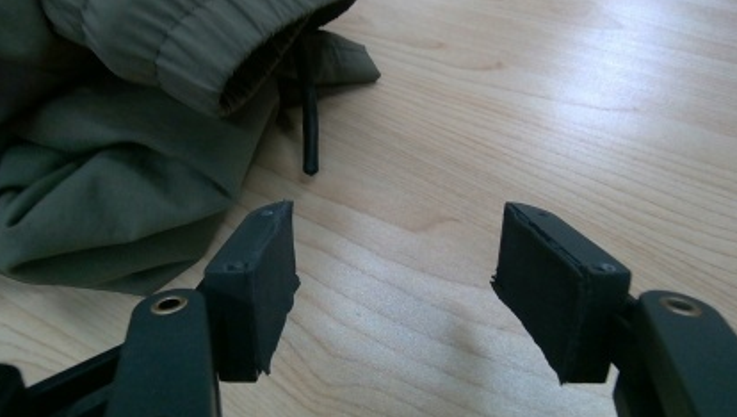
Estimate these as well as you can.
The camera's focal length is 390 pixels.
* **3D dist the ribbed hem at (193,47) to the point at (228,314):** 0.063 m.
* **depth reading for the ribbed hem at (193,47):** 0.090 m.
* **the point at (563,73) → the point at (267,307) length:** 0.189 m.
* **depth at the point at (242,207):** 0.161 m.
* **camera depth of the point at (444,95):** 0.189 m.
* **more distant of the point at (267,307) / the point at (48,325):** The point at (48,325).
* **distance camera to the point at (563,73):** 0.194 m.
